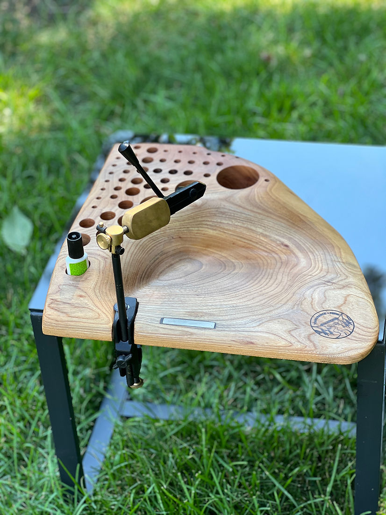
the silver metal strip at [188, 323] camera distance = 1100 millimeters
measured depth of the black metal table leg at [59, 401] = 1253 millimeters
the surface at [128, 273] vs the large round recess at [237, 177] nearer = The surface at [128, 273]
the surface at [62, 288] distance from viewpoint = 1150 millimeters
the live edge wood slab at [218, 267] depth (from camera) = 1170 millimeters
